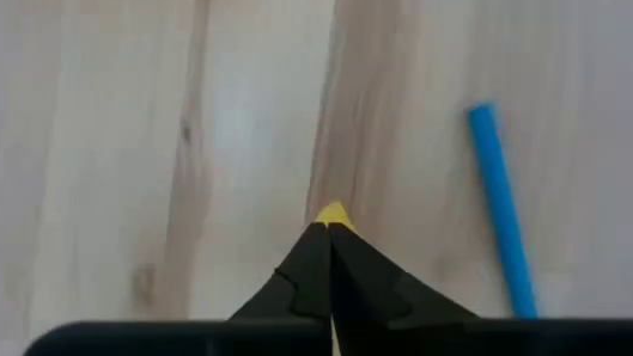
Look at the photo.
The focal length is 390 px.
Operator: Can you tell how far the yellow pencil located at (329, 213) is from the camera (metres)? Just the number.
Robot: 0.142
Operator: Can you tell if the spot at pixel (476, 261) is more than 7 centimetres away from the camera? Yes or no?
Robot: yes
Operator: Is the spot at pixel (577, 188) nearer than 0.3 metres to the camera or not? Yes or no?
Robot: yes
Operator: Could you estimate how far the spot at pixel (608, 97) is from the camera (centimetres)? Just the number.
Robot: 14.5
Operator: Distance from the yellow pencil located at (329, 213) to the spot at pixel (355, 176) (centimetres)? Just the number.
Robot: 1.7
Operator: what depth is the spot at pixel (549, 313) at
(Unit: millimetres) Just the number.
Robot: 149
